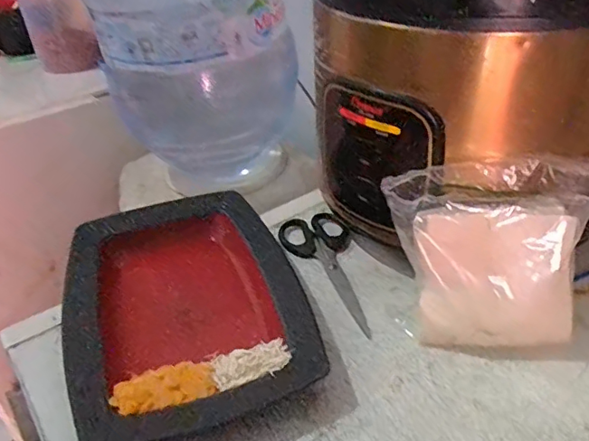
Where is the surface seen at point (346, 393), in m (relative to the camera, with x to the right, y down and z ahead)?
(0.034, 0.116, 0.351)

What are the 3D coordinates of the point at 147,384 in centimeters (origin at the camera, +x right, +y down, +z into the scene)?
(-9.4, 10.5, 33.3)

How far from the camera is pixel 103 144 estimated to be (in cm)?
86.7

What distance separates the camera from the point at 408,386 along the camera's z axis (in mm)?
353

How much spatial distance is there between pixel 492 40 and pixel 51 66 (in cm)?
89.9

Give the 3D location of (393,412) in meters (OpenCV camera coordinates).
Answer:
(0.063, 0.123, 0.336)

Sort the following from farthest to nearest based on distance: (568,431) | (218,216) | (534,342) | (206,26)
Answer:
(206,26)
(218,216)
(534,342)
(568,431)

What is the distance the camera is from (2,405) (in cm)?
94.3

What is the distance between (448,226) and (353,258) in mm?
130

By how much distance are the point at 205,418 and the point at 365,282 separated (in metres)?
0.176

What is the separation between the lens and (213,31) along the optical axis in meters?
0.557

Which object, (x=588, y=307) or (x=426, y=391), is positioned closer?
(x=426, y=391)

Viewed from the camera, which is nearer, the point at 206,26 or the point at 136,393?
the point at 136,393

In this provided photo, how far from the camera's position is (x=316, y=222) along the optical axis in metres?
0.497

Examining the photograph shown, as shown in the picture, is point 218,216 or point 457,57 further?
point 218,216

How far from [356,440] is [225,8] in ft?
1.458

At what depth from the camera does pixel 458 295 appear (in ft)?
1.168

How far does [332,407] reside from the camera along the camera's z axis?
343 mm

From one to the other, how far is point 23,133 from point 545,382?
0.749 metres

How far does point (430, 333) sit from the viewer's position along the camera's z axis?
37.4 cm

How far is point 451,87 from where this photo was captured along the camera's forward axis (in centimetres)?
40.2

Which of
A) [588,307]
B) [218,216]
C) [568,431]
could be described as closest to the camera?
[568,431]

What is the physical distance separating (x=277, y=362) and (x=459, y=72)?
24.9cm
